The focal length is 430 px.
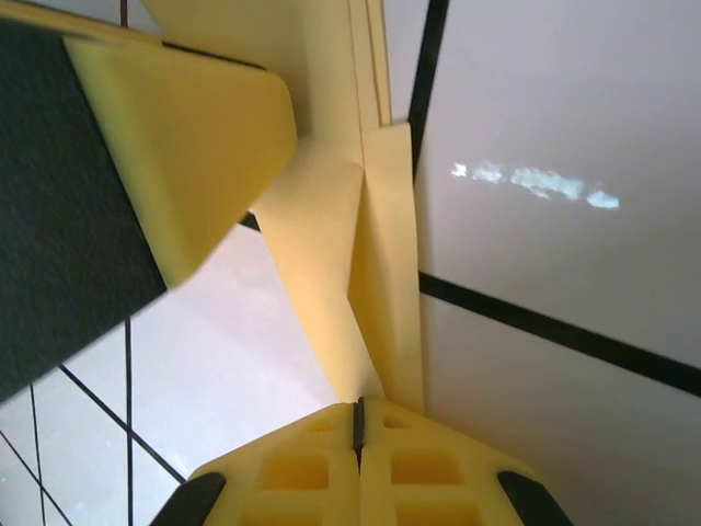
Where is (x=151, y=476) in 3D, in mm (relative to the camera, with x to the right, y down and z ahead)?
(-77, 81, 166)

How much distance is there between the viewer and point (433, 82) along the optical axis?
75 millimetres

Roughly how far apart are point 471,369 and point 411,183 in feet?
0.12

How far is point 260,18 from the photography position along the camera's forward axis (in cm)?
9.2

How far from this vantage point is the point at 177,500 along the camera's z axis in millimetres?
57

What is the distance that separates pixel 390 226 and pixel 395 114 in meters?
0.02

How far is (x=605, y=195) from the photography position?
0.06 m

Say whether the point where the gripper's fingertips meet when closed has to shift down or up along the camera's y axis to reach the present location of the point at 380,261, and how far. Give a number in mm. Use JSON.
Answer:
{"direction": "up", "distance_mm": 36}

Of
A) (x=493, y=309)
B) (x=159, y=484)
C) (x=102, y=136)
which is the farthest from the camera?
(x=159, y=484)

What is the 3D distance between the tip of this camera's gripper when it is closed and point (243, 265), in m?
0.05

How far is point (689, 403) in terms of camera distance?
6.1 cm

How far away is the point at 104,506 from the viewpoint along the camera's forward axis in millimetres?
202

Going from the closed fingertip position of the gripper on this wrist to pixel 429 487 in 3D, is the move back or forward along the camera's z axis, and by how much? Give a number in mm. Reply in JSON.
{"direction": "back", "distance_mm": 33}

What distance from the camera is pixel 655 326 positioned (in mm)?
62

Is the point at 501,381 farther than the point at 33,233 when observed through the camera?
Yes

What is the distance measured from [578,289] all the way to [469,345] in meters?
0.02

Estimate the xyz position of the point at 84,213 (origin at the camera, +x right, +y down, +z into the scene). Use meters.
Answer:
(-0.036, -0.007, 0.058)

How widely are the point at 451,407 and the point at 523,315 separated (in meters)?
0.02

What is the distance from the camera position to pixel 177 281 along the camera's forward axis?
0.07 metres

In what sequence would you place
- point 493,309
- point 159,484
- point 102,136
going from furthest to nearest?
1. point 159,484
2. point 493,309
3. point 102,136

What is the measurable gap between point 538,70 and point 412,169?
0.084 feet

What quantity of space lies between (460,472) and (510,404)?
0.02 metres

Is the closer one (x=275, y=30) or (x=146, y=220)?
(x=146, y=220)

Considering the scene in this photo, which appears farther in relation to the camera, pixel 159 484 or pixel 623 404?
pixel 159 484

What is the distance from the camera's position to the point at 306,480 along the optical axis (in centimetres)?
7.2

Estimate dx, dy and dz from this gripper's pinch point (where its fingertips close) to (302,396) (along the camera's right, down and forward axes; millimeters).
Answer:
(-14, -2, 15)

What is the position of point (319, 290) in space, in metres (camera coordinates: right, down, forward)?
(-0.007, 0.005, 0.095)
